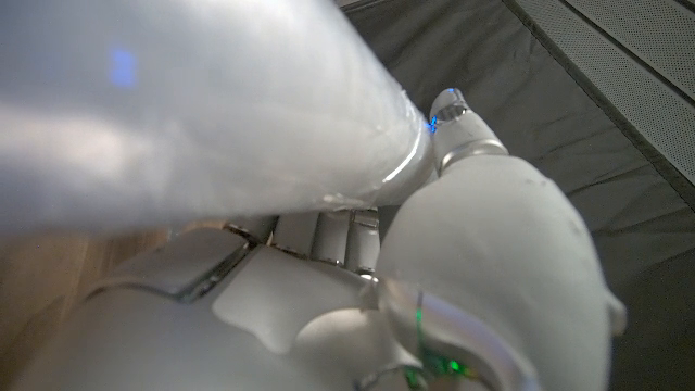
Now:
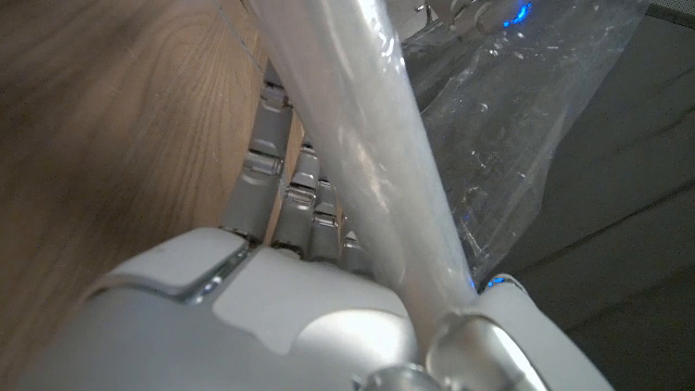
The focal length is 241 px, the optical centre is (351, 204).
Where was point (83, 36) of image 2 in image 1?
out of view
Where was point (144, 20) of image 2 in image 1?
out of view
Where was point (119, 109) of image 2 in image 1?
out of view
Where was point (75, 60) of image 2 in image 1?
out of view
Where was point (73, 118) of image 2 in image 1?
out of view
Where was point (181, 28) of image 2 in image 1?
out of view
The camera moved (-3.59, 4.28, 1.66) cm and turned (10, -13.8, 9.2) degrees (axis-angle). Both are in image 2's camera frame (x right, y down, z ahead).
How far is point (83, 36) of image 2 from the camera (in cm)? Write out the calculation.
Same point in image 1: out of view, so can't triangulate
Depth by eye ≈ 14.3 cm
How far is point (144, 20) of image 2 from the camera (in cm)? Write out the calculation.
Same point in image 1: out of view, so can't triangulate
Depth by eye ≈ 20.5 cm
